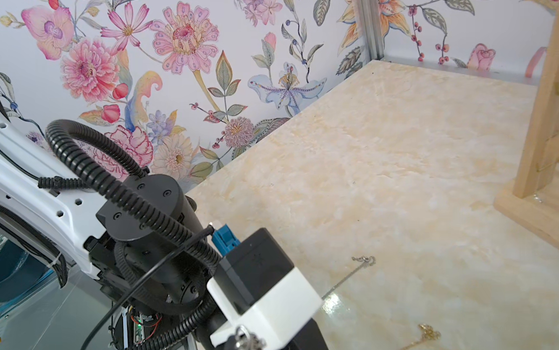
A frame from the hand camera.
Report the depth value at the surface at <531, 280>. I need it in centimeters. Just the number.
35.4
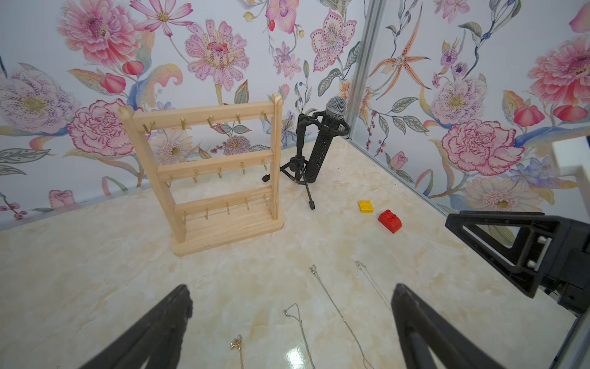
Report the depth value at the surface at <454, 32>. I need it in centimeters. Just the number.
49.6
